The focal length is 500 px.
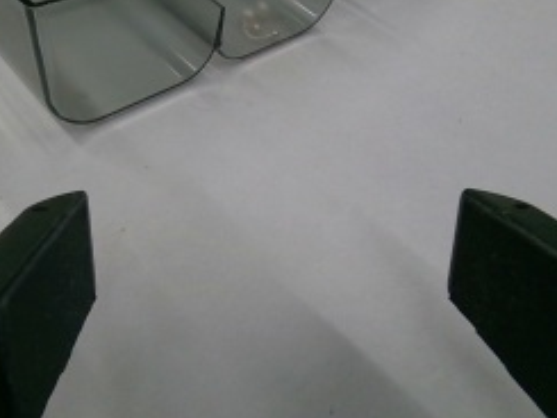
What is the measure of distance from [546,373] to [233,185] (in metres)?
0.09

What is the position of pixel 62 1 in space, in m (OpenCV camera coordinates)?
(-0.050, -0.048, 0.107)

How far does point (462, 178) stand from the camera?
0.546 feet

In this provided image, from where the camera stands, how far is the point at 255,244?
0.13m

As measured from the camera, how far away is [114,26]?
123 mm

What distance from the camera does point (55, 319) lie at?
7.4cm

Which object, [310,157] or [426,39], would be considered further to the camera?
[426,39]

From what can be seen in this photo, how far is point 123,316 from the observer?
115 millimetres

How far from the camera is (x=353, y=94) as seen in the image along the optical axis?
180mm

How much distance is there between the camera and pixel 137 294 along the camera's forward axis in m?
0.12

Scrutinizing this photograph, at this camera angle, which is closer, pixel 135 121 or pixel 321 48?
pixel 135 121

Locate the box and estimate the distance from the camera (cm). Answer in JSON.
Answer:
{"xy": [123, 57], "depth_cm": 13.4}

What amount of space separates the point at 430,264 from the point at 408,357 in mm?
29

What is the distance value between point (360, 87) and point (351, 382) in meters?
0.11

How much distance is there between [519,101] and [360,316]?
122 millimetres

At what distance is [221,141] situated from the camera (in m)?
0.15

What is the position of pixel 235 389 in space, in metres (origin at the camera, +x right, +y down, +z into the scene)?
(-0.010, 0.040, 0.111)

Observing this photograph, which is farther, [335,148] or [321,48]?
[321,48]
